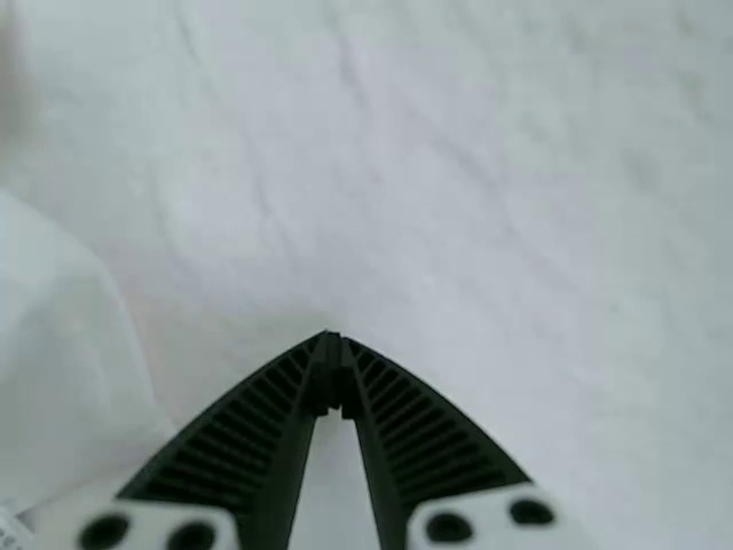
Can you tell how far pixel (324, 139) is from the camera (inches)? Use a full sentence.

The depth of pixel (324, 139) is 5 in.

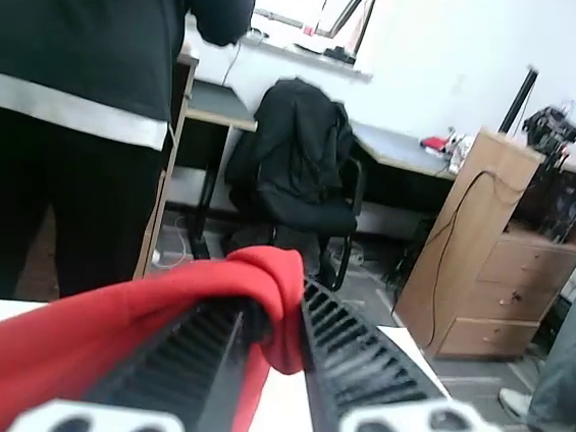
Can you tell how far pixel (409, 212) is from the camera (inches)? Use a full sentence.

The depth of pixel (409, 212) is 100 in.

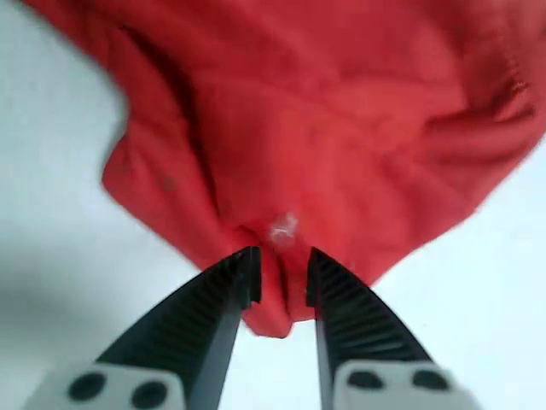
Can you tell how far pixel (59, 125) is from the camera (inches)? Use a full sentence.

The depth of pixel (59, 125) is 7 in.

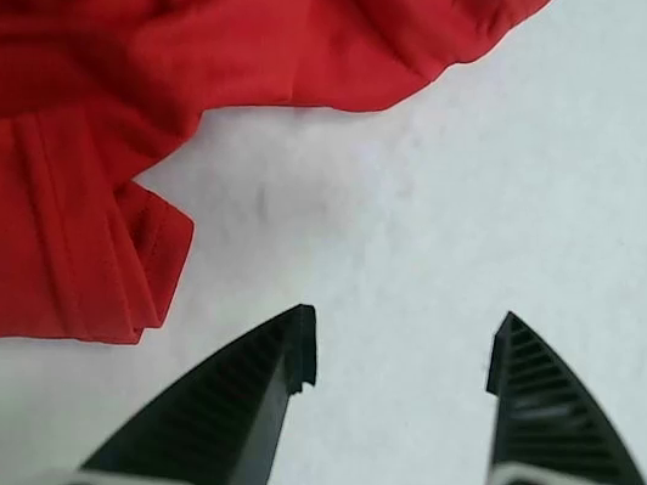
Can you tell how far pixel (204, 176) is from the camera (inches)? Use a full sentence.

The depth of pixel (204, 176) is 7 in.

